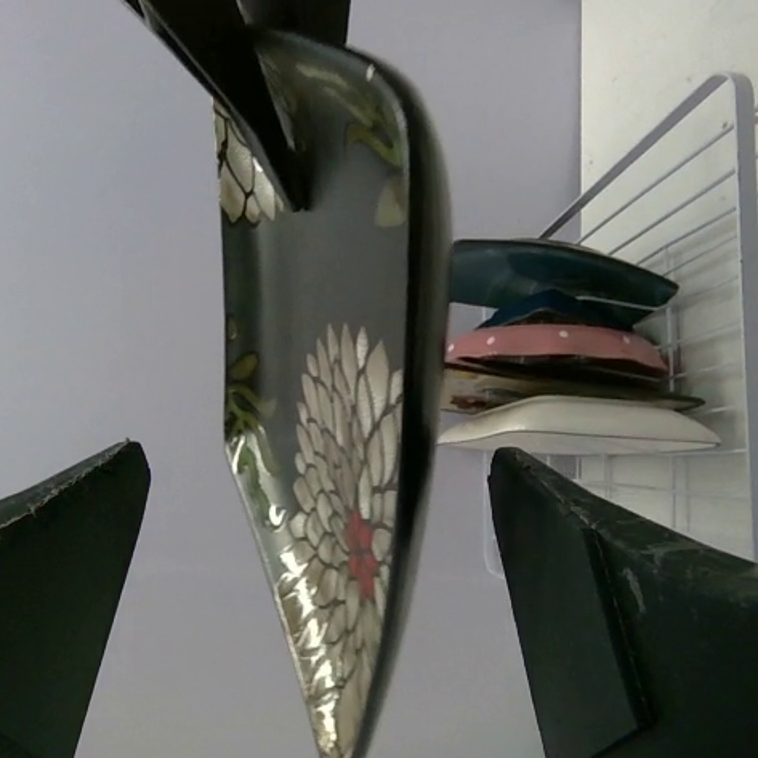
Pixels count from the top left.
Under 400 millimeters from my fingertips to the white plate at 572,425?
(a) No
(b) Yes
(b)
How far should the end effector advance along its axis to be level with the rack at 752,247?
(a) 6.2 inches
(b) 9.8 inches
(a)
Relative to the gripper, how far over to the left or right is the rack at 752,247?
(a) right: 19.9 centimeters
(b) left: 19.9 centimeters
(a)
